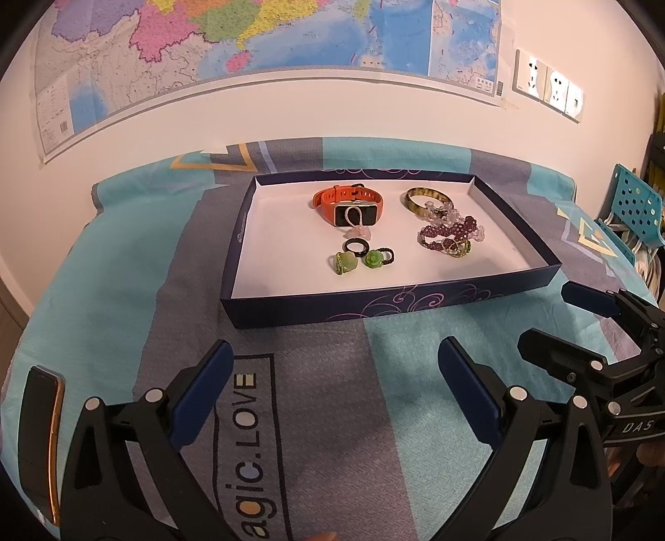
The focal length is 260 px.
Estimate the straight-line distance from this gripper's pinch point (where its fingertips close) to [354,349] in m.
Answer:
0.036

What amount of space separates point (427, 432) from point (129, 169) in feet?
1.723

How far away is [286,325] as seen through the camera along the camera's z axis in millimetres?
170

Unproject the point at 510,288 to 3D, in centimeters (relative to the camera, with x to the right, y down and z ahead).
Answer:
(15.1, 1.7, 18.1)

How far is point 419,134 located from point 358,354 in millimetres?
356

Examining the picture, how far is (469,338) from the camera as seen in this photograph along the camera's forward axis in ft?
0.532

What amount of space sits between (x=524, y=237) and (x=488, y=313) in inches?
4.89

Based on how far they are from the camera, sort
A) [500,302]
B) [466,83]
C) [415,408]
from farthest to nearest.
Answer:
[466,83], [500,302], [415,408]

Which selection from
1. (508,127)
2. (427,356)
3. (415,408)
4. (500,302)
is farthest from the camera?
(508,127)

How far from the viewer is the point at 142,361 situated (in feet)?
0.451

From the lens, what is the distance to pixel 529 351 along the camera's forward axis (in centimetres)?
10.0

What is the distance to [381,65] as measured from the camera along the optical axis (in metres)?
0.277

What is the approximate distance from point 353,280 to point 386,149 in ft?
0.825

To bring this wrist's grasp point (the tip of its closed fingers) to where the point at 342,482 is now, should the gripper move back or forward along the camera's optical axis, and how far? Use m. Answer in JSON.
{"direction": "back", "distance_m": 0.033}

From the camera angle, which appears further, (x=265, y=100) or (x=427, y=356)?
(x=265, y=100)

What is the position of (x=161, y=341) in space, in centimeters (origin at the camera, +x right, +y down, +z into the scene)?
(-12.8, 5.4, 15.2)

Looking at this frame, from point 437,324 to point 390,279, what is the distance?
5.3 cm

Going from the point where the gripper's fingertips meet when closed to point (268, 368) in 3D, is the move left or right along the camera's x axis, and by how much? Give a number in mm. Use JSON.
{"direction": "left", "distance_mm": 41}

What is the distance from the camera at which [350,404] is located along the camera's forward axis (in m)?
0.133

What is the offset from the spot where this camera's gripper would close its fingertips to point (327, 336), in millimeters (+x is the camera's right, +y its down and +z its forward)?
(-5, 10, 35)

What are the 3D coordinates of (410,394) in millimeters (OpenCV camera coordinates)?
(45, 76, 136)

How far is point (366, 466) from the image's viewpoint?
105 millimetres

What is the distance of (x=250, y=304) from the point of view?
0.149 metres

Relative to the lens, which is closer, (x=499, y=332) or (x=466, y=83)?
(x=499, y=332)

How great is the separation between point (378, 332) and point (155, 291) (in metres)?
0.190

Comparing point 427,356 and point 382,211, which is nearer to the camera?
point 427,356

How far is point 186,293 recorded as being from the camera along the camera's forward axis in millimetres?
185
